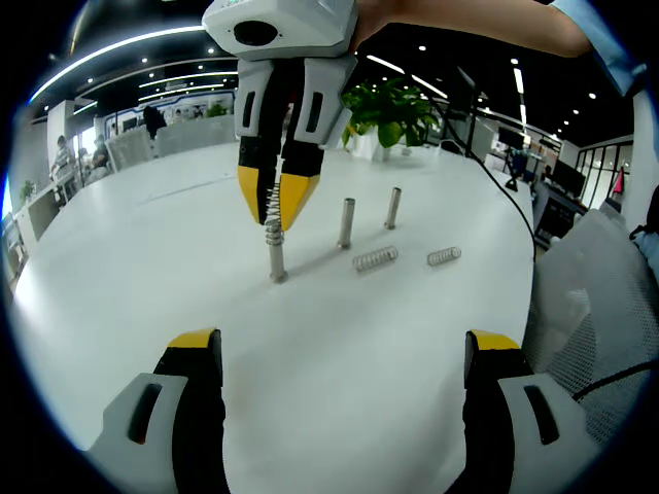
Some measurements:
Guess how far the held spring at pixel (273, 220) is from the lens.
Its depth is about 16.2 cm.

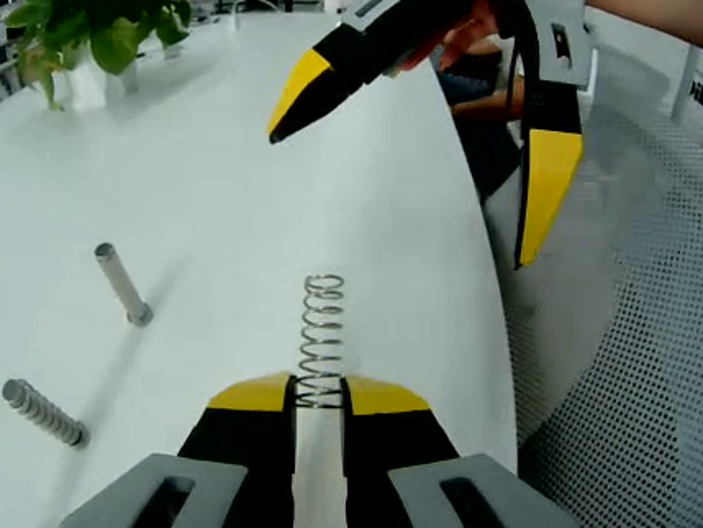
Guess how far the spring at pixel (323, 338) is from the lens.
Its depth is about 19.6 cm.

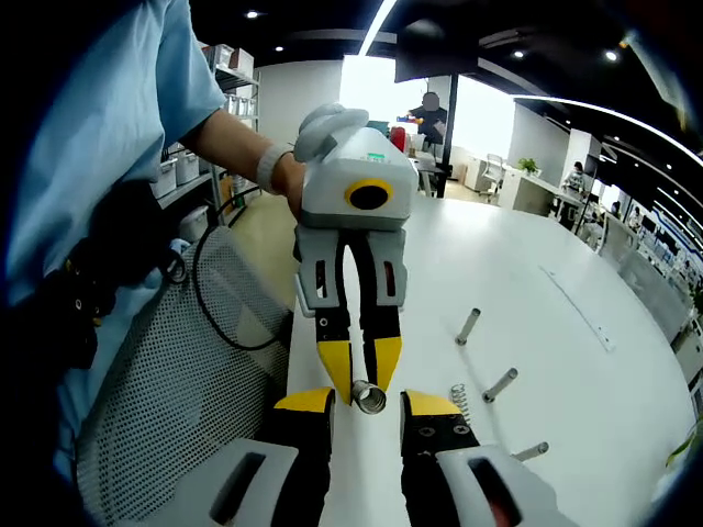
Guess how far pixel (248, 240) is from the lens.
Its depth is about 202.5 cm.

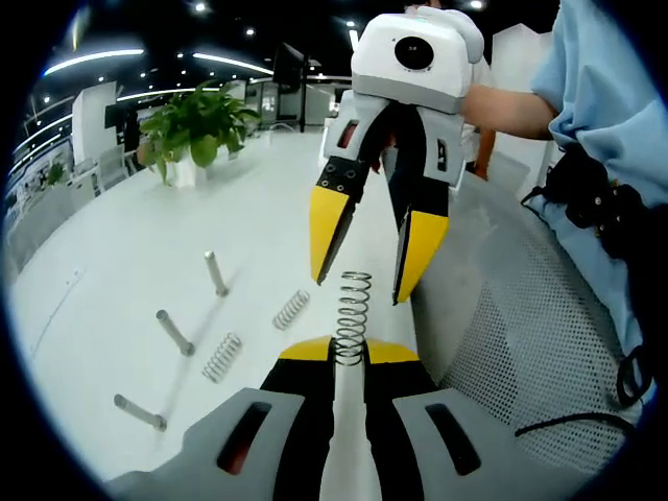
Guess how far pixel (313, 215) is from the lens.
Its depth is about 11.7 cm.

